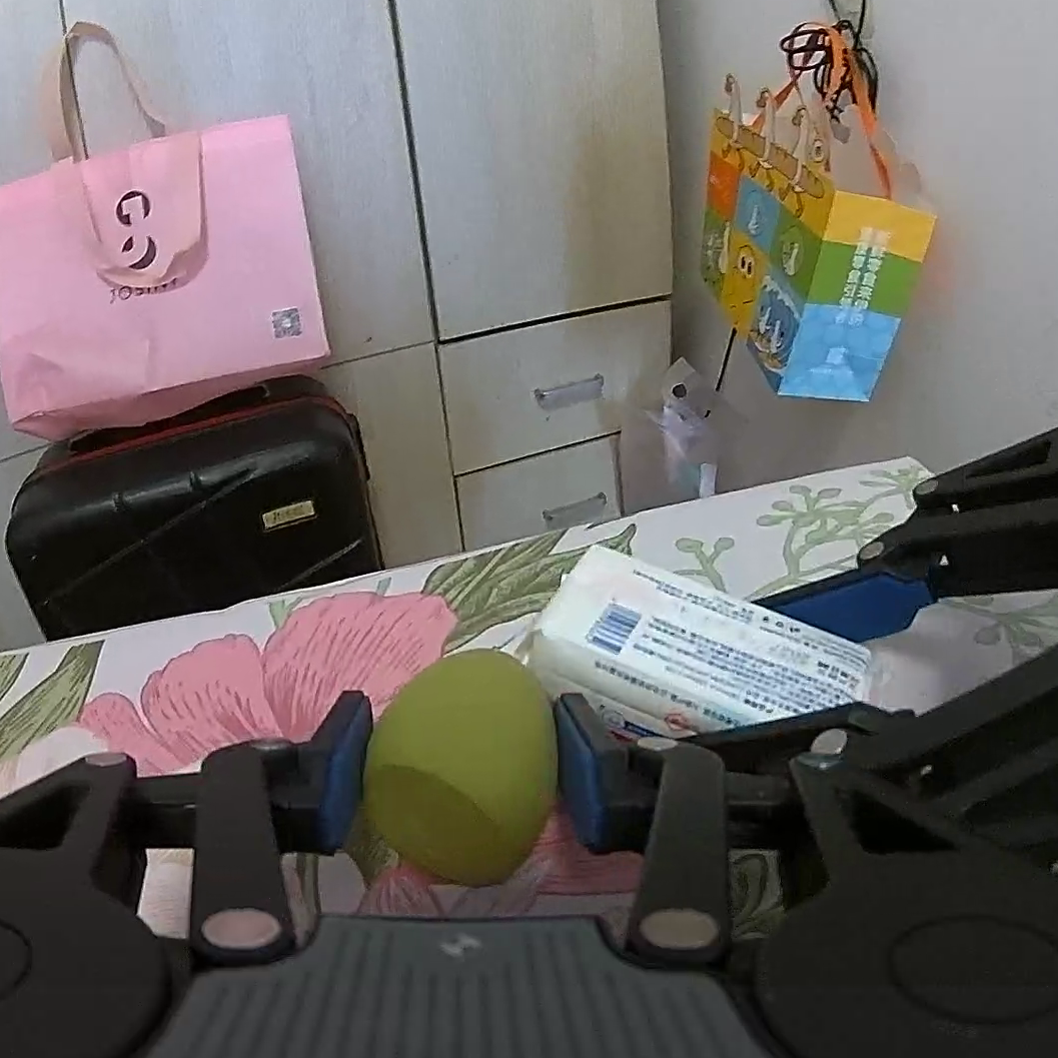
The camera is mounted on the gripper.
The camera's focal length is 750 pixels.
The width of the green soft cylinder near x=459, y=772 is 1.4 inches.
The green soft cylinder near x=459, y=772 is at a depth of 4.8 inches.
